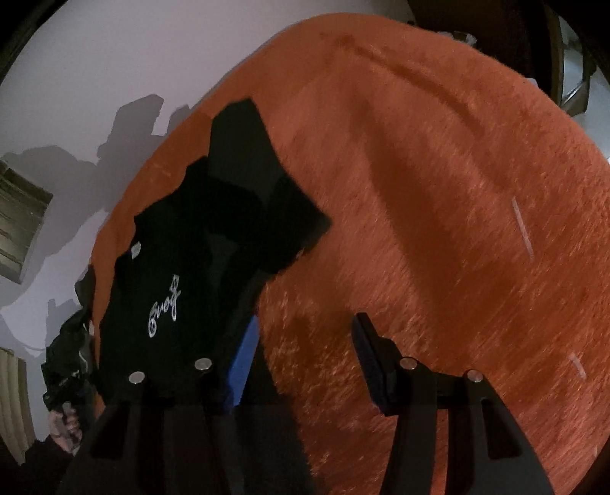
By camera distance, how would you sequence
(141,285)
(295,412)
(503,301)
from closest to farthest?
(503,301)
(295,412)
(141,285)

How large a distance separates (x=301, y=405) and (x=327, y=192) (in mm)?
152

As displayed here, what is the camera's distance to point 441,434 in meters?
0.080

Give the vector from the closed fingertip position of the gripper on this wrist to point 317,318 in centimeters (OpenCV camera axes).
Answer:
(0.7, 0.3, 1.5)

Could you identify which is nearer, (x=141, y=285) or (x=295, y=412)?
(x=295, y=412)

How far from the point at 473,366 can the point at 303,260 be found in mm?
129

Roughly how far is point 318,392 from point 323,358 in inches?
0.87

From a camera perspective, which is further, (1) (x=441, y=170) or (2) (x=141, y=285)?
(2) (x=141, y=285)

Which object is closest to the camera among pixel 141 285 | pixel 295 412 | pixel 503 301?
pixel 503 301

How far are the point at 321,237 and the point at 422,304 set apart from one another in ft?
0.269

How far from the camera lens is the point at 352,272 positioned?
14.3 cm

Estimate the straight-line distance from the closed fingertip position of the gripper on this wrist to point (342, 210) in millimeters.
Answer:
81

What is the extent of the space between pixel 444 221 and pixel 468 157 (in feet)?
0.186

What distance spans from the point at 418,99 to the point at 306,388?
0.247m

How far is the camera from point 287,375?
0.139 metres

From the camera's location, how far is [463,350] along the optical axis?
9.4cm

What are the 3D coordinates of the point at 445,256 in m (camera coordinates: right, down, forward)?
(0.080, 0.000, 0.116)

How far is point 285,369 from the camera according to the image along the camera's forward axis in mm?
141

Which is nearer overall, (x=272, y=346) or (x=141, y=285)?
(x=272, y=346)

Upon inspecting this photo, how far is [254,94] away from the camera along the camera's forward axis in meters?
0.334

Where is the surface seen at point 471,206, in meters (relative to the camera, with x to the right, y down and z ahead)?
(0.102, -0.030, 0.115)

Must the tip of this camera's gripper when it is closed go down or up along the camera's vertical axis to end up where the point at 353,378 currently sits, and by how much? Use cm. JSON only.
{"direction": "down", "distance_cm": 3.3}

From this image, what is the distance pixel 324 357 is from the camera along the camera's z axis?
0.132 metres

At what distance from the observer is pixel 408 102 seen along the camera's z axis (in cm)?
16.2

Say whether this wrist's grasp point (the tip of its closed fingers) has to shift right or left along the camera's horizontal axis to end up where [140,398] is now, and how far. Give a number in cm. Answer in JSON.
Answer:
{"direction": "left", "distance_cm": 5.4}

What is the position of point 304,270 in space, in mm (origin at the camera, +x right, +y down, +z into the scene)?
(0, 10, 162)

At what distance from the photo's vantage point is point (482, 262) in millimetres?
103
